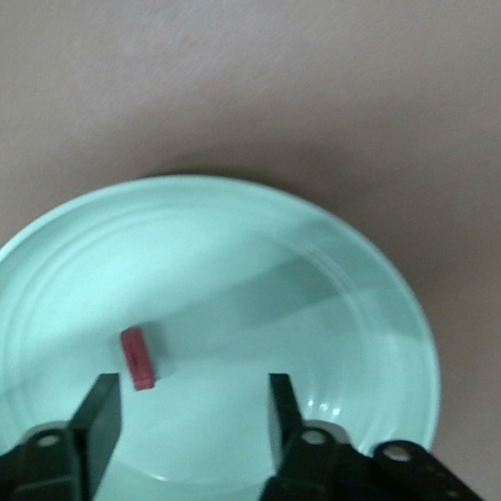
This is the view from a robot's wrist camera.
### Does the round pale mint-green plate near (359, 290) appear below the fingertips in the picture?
no

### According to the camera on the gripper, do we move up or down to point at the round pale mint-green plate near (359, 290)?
up

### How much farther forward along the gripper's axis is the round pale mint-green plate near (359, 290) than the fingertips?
18 mm

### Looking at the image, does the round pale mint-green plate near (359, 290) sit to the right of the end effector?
yes

